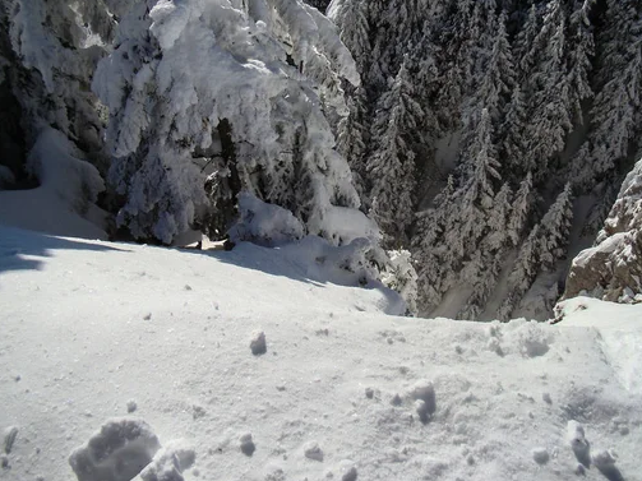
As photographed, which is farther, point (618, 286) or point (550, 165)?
point (550, 165)

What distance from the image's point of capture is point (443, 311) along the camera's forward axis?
2258 centimetres

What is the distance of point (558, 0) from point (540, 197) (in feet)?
28.6

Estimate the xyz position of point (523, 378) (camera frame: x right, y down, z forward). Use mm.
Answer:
(1498, 1015, 3317)

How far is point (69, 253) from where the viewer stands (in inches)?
221

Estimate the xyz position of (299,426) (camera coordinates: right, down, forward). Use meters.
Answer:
(-0.13, 1.17, 2.89)

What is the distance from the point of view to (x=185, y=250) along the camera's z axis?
7898mm

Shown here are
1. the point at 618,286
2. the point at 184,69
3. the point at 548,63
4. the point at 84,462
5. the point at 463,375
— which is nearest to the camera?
the point at 84,462

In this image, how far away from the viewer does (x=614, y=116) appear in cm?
1942

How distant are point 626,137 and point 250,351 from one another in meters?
21.9

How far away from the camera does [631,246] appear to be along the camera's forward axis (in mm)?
10236

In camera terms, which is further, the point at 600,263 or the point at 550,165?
the point at 550,165

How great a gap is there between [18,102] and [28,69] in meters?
0.82

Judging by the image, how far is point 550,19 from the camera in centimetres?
1978

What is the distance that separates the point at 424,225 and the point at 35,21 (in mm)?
17490

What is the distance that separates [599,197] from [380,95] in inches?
457

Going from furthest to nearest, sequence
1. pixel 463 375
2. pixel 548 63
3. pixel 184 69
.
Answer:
pixel 548 63
pixel 184 69
pixel 463 375

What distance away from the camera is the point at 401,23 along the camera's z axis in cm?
2284

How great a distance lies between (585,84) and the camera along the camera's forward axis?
66.7ft

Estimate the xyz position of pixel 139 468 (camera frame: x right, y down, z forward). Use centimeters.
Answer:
(-99, 125, 255)

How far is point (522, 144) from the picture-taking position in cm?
2124

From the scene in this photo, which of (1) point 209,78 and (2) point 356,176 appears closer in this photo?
(1) point 209,78

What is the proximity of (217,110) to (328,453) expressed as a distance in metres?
6.84
